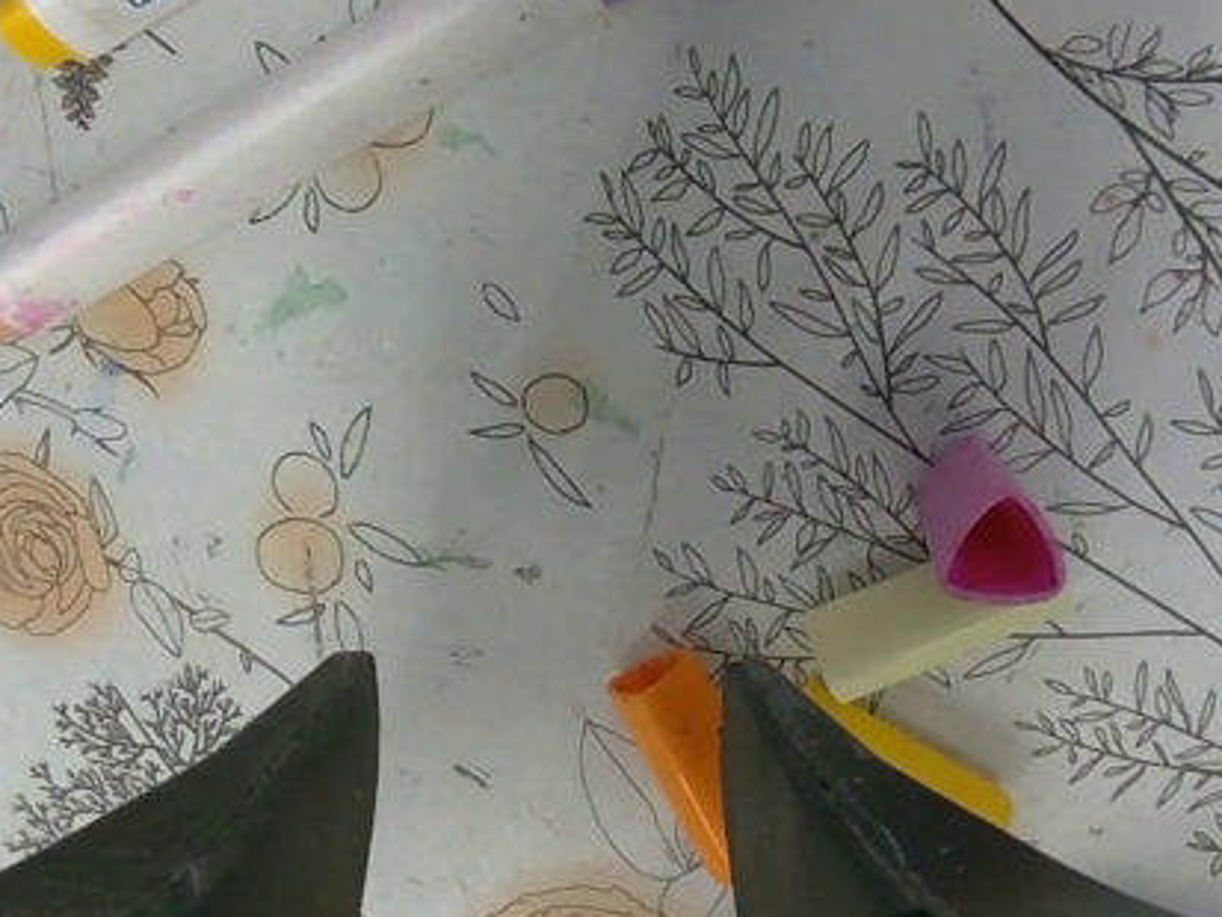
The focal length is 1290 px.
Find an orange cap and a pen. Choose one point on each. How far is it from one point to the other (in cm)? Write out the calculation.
Orange cap: pixel (667, 702), depth ≈ 16.2 cm
Pen: pixel (389, 90), depth ≈ 14.9 cm
Difference in the image plane ≈ 8.0 cm
Depth difference = 16.2 - 14.9 = 1.3 cm
Distance = √(difference in the image plane² + depth difference²) = √(8.0² + 1.3²) = 8.1 cm
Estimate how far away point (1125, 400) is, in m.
0.152
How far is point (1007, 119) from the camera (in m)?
0.147
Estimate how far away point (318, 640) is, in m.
0.180
